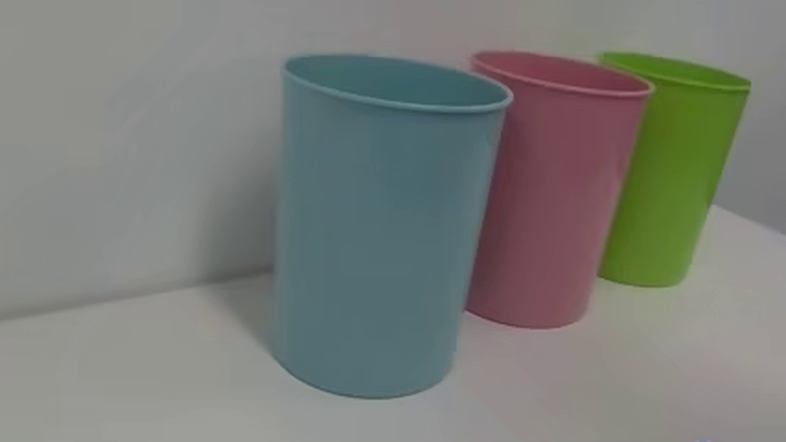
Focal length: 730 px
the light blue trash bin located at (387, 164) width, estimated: 5.6 inches.
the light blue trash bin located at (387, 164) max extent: 10.4 inches.
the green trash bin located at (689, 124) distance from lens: 27.6 inches.
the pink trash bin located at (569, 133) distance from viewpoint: 23.2 inches.
